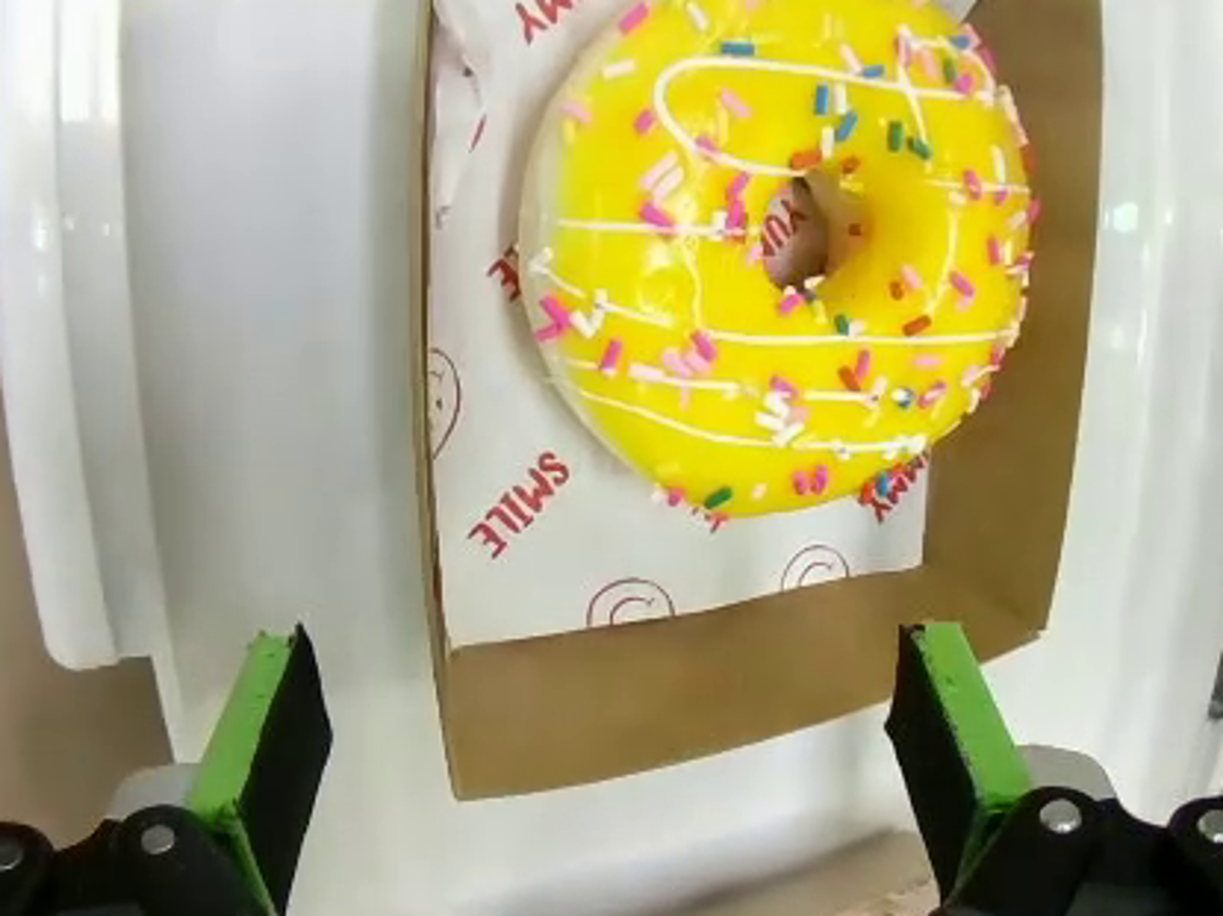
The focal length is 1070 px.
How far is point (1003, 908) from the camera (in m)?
0.077
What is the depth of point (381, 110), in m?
0.159
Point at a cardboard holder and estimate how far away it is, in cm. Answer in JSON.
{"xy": [567, 708], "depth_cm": 17.0}
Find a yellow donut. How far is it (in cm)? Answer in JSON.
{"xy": [788, 60], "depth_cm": 15.2}
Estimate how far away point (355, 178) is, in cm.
15.9
